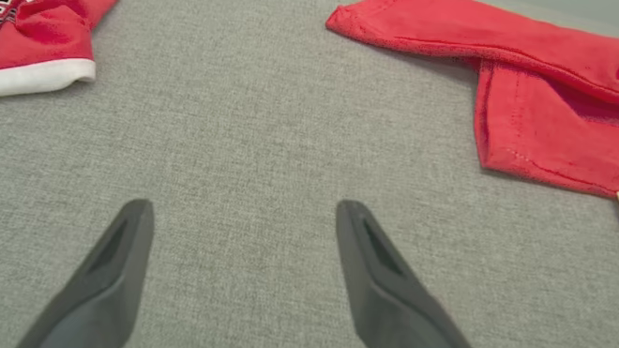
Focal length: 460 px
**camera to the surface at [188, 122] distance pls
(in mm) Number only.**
204

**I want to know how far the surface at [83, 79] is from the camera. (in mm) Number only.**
200

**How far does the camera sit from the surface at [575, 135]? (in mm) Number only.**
236

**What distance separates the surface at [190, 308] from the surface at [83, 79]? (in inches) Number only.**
4.8

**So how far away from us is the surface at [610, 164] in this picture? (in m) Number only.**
0.231

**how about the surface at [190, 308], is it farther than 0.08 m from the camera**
yes

